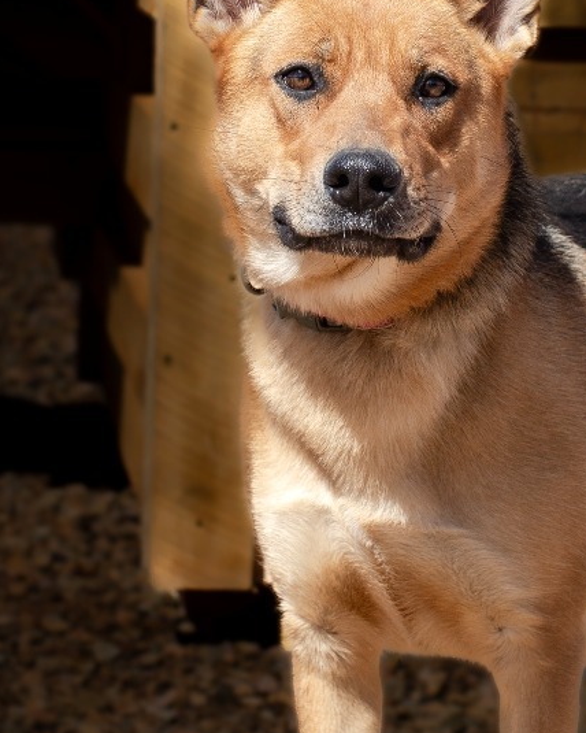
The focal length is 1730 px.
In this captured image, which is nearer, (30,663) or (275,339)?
(275,339)

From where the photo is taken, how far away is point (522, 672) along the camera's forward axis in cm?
317

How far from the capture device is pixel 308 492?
3.17 m

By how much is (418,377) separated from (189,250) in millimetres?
1914

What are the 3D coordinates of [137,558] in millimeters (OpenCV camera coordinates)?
(-567, 700, 6329)

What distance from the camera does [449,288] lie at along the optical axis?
3117 millimetres

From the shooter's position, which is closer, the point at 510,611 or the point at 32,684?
the point at 510,611

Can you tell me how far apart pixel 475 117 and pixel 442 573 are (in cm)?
82

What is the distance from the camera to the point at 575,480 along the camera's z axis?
3.17 meters

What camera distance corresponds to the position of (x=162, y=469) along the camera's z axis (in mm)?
5100

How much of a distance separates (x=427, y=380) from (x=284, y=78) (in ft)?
1.95

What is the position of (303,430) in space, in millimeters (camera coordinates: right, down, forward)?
(19, 119, 3184)

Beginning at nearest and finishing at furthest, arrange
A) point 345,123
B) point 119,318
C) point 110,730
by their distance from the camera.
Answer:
point 345,123
point 110,730
point 119,318

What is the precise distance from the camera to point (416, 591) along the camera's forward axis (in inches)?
123

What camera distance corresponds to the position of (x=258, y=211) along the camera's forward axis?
9.99ft

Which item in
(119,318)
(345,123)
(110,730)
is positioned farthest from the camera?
(119,318)

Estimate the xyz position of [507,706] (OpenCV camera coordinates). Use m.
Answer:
(0.40, 0.64, 3.22)

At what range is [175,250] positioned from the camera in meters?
4.94

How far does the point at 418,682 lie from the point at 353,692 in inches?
80.6

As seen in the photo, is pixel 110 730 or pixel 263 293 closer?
pixel 263 293

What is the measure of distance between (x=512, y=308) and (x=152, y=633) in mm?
2823

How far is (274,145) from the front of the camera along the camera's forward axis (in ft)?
9.92

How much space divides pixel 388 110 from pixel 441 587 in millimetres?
855
